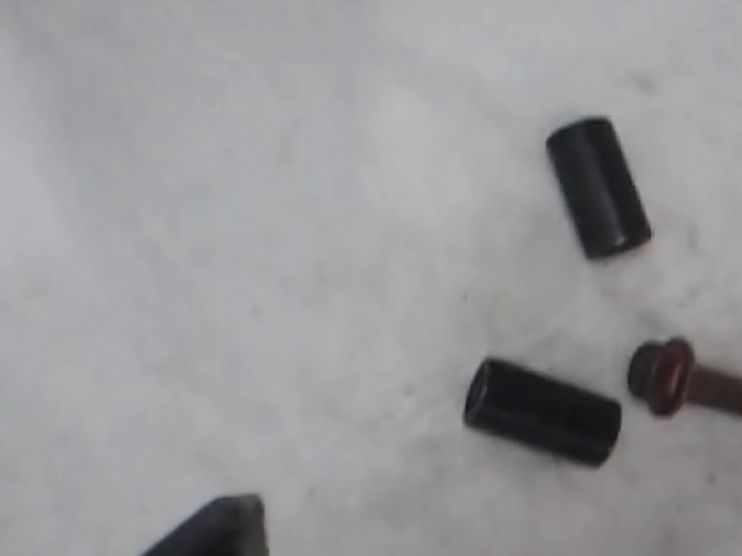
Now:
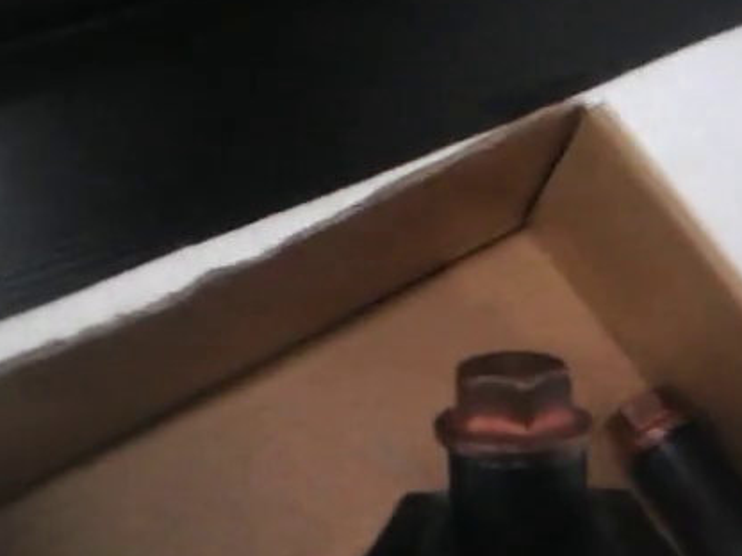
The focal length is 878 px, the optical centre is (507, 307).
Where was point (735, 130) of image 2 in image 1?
out of view
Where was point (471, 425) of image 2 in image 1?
moved
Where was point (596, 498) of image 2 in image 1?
on the gripper
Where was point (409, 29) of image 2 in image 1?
out of view
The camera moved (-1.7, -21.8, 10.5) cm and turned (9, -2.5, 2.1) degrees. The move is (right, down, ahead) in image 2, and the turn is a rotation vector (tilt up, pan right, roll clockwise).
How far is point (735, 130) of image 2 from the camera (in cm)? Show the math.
In image 1: out of view, so can't triangulate
Depth by eye ~ 23.7 cm
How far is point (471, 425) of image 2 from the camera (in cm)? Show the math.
In image 1: it moved, so can't triangulate
Depth by eye ~ 9.9 cm
